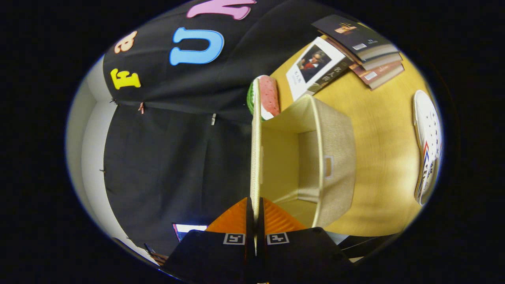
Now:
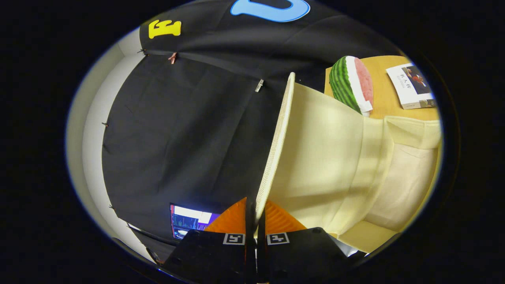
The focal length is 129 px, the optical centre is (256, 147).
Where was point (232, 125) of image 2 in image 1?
[201, 156]
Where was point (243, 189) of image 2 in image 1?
[226, 204]
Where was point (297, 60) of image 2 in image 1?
[234, 89]
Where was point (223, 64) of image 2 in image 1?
[182, 108]
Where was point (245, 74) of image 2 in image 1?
[200, 112]
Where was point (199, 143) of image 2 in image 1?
[181, 175]
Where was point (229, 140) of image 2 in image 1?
[202, 168]
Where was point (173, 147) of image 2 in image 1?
[162, 181]
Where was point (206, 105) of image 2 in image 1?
[177, 144]
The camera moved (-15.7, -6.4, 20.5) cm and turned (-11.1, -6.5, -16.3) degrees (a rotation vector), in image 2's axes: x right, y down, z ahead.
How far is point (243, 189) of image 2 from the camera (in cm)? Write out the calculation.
In image 1: (226, 204)
Lens distortion: too large to triangulate
Depth: about 86.4 cm
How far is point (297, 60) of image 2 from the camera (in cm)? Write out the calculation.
In image 1: (234, 89)
Lens distortion: too large to triangulate
Depth: about 56.8 cm
